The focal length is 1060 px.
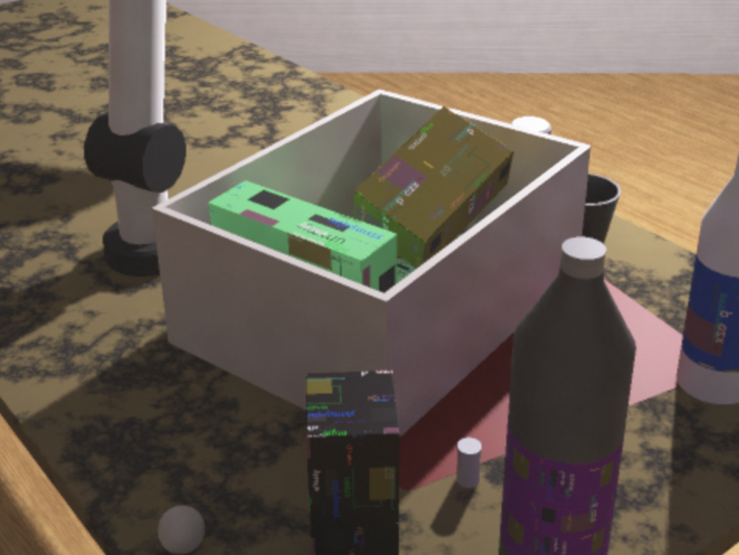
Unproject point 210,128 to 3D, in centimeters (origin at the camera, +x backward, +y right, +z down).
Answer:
(-168.3, -25.5, -23.9)

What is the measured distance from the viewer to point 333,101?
177.1cm

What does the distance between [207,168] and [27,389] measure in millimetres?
538

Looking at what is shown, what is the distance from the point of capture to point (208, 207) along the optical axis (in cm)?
115.1

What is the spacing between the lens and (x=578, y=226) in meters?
1.25

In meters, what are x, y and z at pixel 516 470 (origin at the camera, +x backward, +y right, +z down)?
(-0.816, 0.112, 0.146)

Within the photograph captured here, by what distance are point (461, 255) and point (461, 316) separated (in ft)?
0.24

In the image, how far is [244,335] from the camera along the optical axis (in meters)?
1.09

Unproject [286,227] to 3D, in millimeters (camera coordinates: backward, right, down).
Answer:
(-1052, -83, -50)

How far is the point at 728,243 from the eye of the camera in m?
0.99

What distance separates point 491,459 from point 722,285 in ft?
0.90

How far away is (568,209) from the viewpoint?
121.5 cm

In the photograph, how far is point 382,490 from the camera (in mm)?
799

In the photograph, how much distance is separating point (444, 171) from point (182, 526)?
0.48 m

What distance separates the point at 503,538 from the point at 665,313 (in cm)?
45.7

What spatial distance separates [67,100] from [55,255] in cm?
53.5

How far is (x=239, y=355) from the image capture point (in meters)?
1.11

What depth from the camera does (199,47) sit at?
6.592 ft
